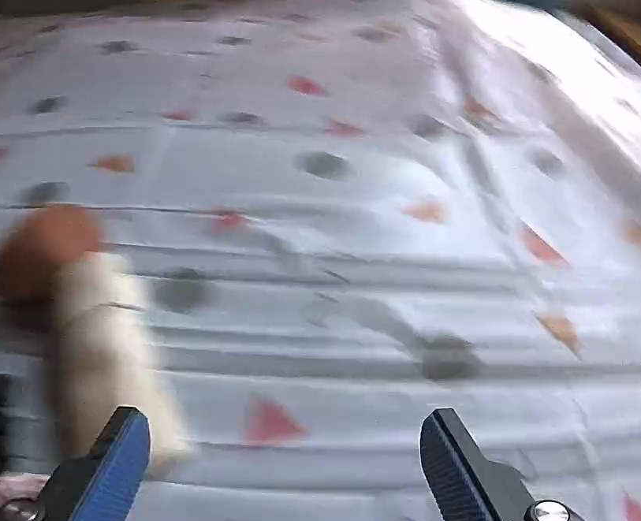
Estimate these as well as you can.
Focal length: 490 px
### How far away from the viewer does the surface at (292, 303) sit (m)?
0.247

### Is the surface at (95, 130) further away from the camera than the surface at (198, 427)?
Yes.

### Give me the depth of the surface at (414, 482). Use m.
0.184

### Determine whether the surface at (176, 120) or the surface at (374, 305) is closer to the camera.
surface at (374, 305)

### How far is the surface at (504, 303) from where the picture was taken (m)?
0.257

